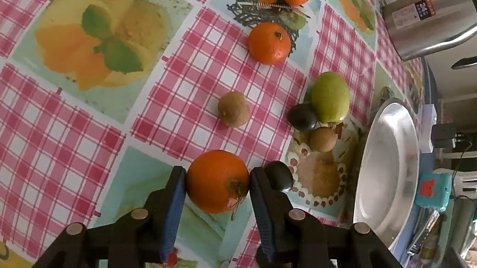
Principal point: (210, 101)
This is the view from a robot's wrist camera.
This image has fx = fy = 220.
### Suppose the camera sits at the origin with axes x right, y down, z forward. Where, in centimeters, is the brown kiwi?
(1.3, -0.4, 15.6)

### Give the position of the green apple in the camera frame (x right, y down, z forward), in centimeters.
(10.3, -1.5, 18.0)

